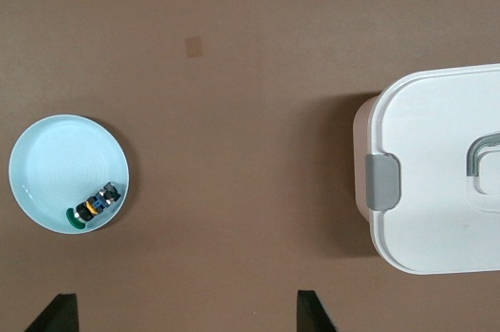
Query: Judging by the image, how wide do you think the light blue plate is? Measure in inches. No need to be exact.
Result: About 7 inches.
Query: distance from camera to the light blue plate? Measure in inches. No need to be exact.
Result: Maybe 23 inches.
